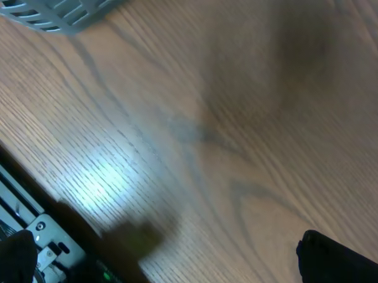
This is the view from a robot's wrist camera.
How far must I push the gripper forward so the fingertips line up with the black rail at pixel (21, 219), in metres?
0.173 metres forward.

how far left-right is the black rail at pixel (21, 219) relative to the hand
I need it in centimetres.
Should be 16.4 centimetres to the left.

